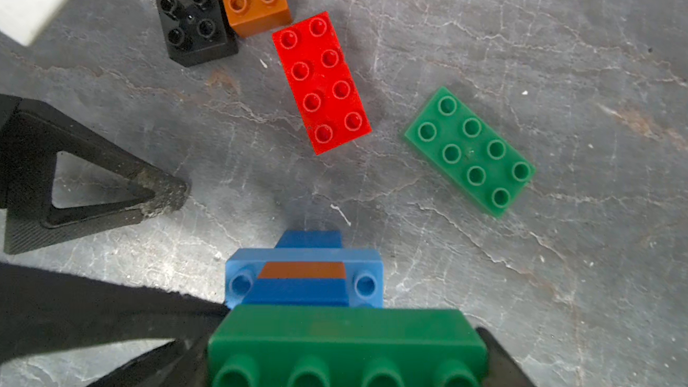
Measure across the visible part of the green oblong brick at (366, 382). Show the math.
Real size ≈ 6.0 cm
Endpoints: (208, 382), (482, 382)
Apparent size = 482 − 208 = 274 px
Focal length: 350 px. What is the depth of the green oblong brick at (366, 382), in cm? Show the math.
Distance from the camera = focal length × real size / apparent size = 350 × 6.0 / 274 = 7.7 cm
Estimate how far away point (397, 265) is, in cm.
19.9
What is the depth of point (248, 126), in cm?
20.1
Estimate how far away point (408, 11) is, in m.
0.203
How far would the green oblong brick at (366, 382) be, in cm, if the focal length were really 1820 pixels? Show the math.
Distance from the camera = focal length × real size / apparent size = 1820 × 6.0 / 274 = 39.9 cm
